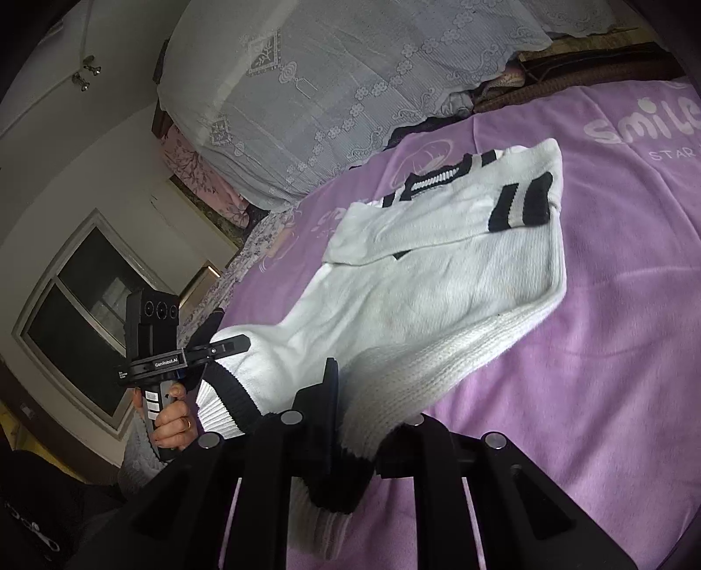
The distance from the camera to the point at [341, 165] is 89.7cm.
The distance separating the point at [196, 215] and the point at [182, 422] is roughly 189.7cm.
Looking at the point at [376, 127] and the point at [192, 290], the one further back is the point at [192, 290].
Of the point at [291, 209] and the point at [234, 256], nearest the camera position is the point at [291, 209].
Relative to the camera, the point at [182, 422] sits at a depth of 25.1cm.
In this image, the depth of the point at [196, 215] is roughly 169.8cm.
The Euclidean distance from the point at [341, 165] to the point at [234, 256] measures 127.7cm.
